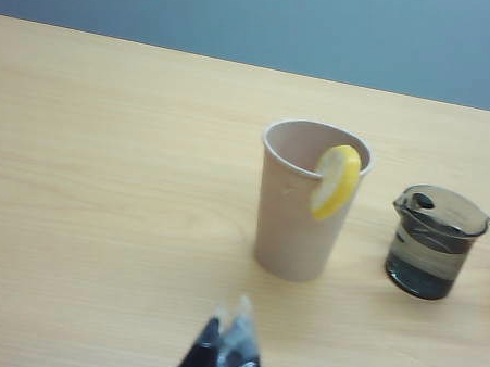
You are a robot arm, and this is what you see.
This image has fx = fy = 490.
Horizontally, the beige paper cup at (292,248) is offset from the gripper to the right.
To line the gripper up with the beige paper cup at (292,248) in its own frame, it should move 2.1 cm right and 13.9 cm down.
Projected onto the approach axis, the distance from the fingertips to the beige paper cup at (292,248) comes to 18.5 cm.
